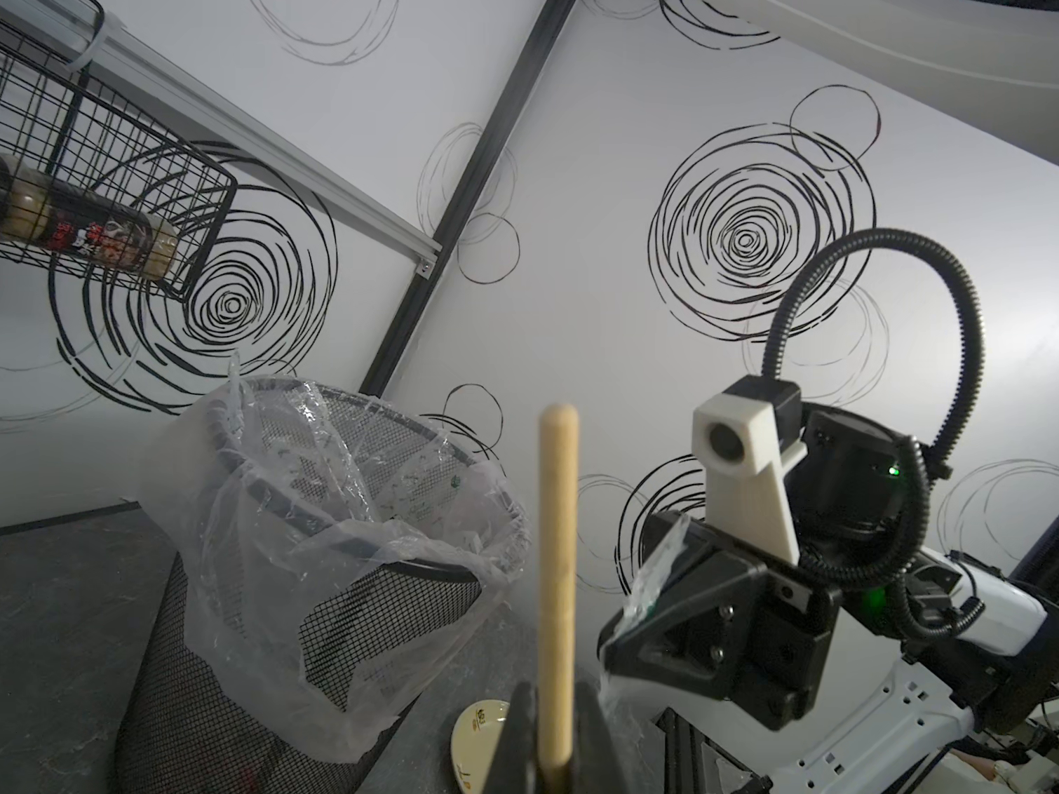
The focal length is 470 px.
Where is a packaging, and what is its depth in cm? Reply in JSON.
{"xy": [248, 486], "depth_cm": 24.1}
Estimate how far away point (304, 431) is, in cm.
39.2
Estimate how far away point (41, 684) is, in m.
0.356
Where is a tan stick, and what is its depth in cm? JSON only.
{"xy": [557, 524], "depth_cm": 6.2}
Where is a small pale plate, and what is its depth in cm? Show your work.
Position in the image: (477, 729)
Edges: (459, 786), (487, 699)
Apparent size = sqrt((487 - 459)**2 + (786 - 699)**2) = 91 px
True size ~ 9.6 cm
Depth = focal length * true size / apparent size = 470 * 9.6 / 91 = 49.6 cm
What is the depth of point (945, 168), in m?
0.663
